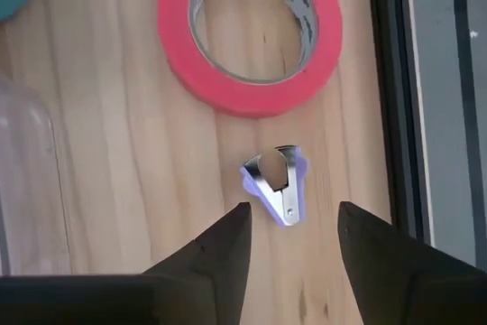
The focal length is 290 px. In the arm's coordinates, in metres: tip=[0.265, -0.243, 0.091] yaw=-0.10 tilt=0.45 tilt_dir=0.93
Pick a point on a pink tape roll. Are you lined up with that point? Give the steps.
Pink tape roll: pixel (252, 50)
Where the gripper would land: (252, 194)
Gap right in the picture ≈ 0.003 m
Gap up in the picture ≈ 0.105 m
Picture right, in the arm's axes = (cos(yaw), sin(yaw)) = (cos(-0.10), sin(-0.10)) = (0.995, -0.100)
Picture up, in the arm's axes = (-sin(yaw), cos(yaw)) = (0.100, 0.995)
Move = gap right × picture right + gap up × picture up = 0.003 × (0.995, -0.100) + 0.105 × (0.100, 0.995) = (0.013, 0.104) m
Target = tip + move = (0.265, -0.243) + (0.013, 0.104) = (0.278, -0.139) m
Distance to move = √(0.013² + 0.104²) = 0.105 m
Lined up (within 0.02 m)? 0.105 ≥ 0.02, so no
